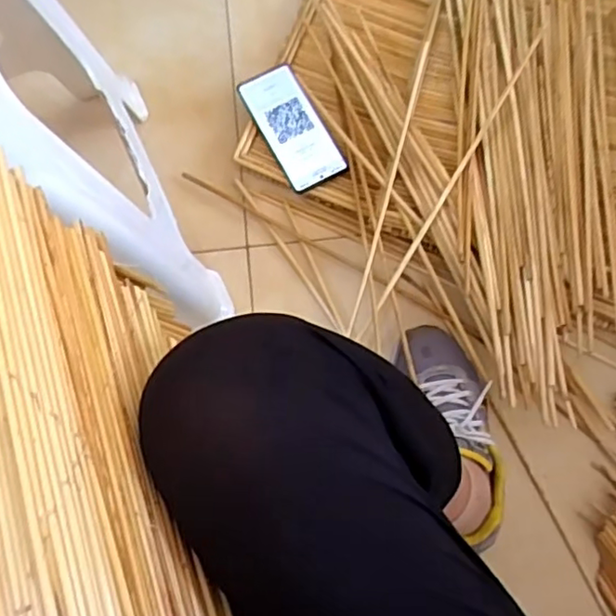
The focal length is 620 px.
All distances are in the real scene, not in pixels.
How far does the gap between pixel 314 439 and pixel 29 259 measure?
164 millimetres

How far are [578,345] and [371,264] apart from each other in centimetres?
23.4

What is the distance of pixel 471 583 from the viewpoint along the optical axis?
337 millimetres

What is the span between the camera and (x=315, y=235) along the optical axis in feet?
2.44

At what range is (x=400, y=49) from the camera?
0.78 metres

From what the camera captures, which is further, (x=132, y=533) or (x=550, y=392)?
(x=550, y=392)

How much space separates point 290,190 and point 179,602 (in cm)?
54.0

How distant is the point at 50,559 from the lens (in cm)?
23.0

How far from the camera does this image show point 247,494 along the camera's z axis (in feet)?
1.08

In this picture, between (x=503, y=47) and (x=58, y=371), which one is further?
(x=503, y=47)

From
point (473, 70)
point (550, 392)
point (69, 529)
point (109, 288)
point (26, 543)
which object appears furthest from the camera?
point (473, 70)

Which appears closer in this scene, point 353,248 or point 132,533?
point 132,533

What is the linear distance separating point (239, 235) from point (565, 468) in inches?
18.06

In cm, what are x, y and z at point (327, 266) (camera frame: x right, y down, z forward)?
(2.3, -4.9, 73.2)

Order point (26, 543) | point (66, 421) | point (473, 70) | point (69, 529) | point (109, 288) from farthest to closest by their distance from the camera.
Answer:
point (473, 70)
point (109, 288)
point (66, 421)
point (69, 529)
point (26, 543)

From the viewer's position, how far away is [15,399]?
0.809 feet

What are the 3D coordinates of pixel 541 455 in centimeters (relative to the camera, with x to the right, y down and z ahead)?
(25.7, 16.3, 68.1)

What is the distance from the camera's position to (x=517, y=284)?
65.5 centimetres

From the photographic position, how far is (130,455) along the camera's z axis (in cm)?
31.0

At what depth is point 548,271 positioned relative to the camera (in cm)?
66.0

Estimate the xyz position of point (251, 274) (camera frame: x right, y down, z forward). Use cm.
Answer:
(-6.8, -4.0, 75.2)

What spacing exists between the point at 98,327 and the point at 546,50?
638 mm

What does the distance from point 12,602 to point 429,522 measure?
206 mm
